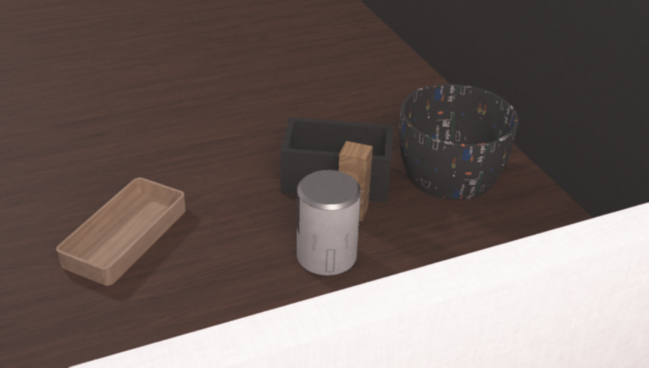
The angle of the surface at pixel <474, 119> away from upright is 7 deg.
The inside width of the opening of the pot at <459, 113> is 14.9 cm.
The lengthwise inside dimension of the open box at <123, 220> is 15.8 cm.
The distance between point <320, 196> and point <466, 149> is 22.2 cm.
